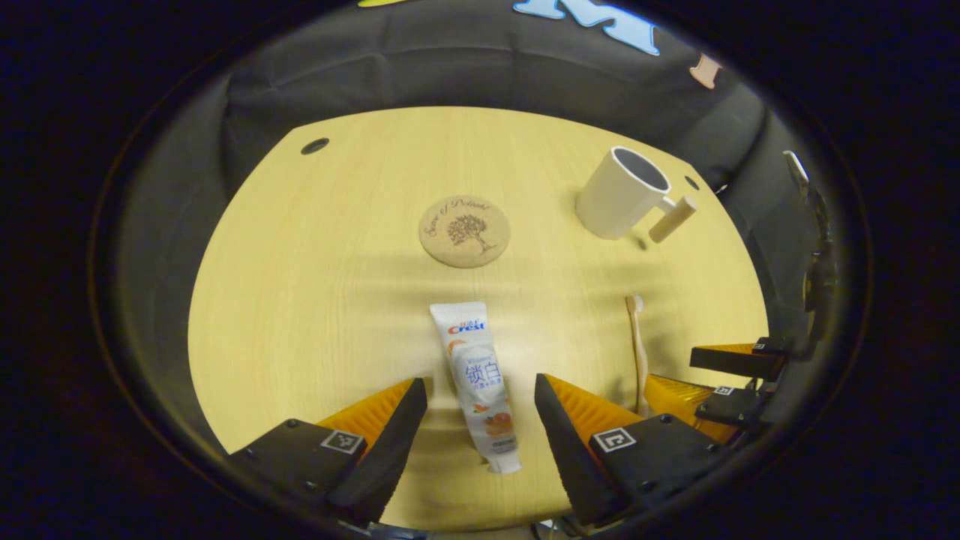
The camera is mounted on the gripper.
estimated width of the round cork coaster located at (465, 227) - 0.093 m
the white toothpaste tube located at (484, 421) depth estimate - 0.139 m
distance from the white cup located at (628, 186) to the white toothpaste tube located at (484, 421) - 0.263 m
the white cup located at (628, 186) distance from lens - 0.191 m
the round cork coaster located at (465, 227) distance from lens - 0.243 m
